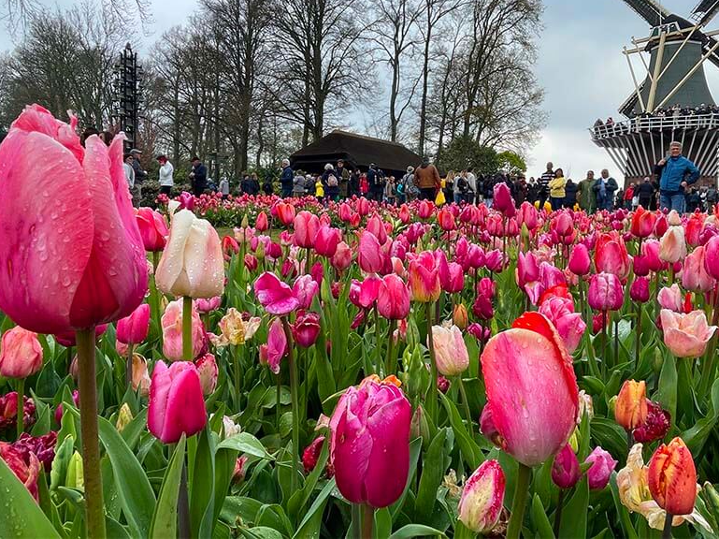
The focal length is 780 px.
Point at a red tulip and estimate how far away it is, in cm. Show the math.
Position in the image: (60, 227)
Edge pixels: (35, 105), (80, 327)
Size in pixels = √((80 − 35)² + (327 − 105)²) = 227 px
Physical size ≈ 7.1 cm
Distance from the camera = focal length × physical size / size in pixels = 780 × 7.1 / 227 = 24.4 cm
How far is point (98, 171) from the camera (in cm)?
24.6
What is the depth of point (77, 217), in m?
0.244
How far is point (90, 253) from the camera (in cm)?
24.5
